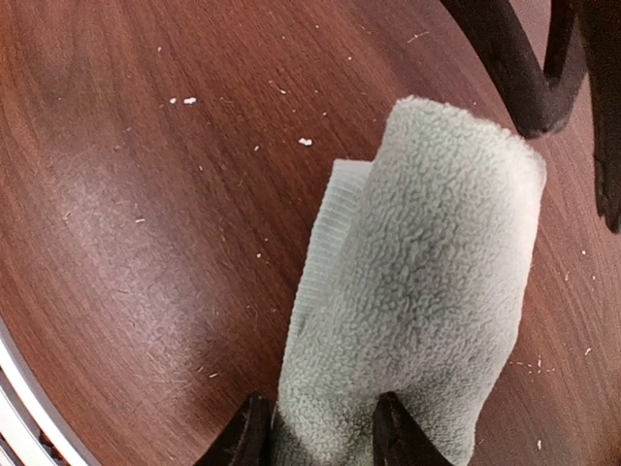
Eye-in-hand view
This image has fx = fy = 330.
1. Vertically, in the tool's frame, how far is it from the tool tip's line to the cloth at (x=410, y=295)? I need it in centimeters.
up by 4.2 centimeters
2. What's the sideways correction so the jaws line up with the cloth? I need it in centimeters.
right by 2.2 centimeters
